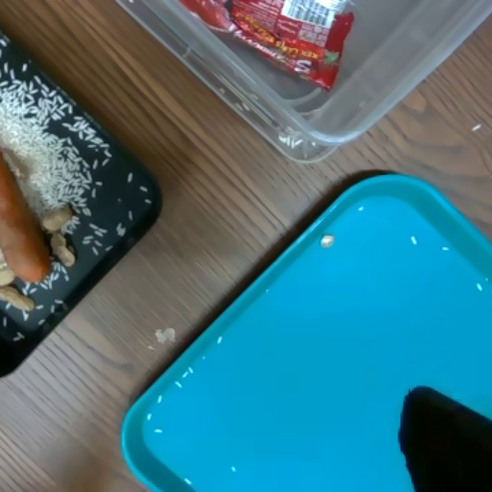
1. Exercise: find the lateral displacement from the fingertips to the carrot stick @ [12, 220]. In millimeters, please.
left: 121 mm
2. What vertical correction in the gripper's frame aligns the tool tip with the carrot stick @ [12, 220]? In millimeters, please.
down: 43 mm
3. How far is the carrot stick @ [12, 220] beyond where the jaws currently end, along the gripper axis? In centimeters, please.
20.6 cm
